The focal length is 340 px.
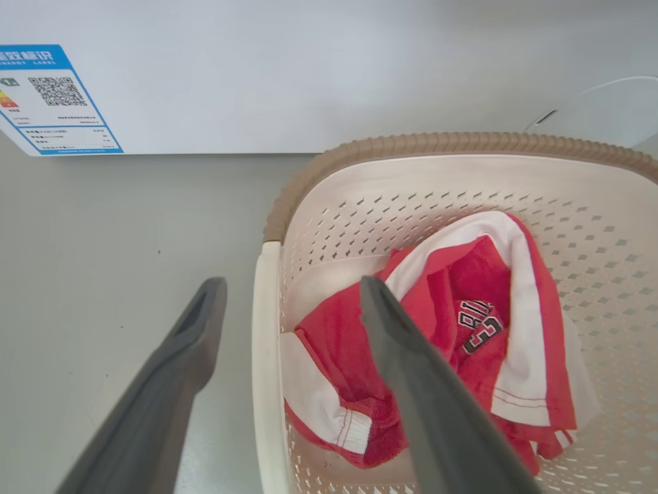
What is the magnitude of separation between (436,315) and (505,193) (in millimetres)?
101

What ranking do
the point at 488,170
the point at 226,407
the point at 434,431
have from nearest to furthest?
the point at 434,431, the point at 488,170, the point at 226,407

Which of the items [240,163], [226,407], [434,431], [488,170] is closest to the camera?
[434,431]

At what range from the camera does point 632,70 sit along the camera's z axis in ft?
0.82

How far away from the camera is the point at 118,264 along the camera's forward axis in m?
0.28

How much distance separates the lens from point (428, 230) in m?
0.28

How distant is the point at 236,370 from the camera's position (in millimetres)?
278

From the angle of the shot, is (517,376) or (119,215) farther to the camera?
(119,215)

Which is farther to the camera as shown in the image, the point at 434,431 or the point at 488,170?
the point at 488,170

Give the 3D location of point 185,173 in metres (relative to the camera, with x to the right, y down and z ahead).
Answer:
(-0.141, -0.071, 0.317)

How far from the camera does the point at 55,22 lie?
0.542 feet

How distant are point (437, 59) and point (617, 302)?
0.23m

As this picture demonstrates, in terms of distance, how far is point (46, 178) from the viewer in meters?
0.29

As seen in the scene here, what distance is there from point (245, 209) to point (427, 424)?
0.28m

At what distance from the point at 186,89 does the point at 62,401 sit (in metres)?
0.26

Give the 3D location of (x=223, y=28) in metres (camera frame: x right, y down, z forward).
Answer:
(-0.061, -0.126, 0.184)

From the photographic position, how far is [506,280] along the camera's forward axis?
0.26 meters

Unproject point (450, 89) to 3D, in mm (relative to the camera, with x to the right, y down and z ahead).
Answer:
(90, -117, 254)

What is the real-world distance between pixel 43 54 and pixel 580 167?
344 millimetres

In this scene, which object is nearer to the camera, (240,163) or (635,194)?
(635,194)

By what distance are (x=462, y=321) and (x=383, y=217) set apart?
0.320ft

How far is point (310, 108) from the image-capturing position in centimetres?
25.9

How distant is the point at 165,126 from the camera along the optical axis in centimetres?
26.0
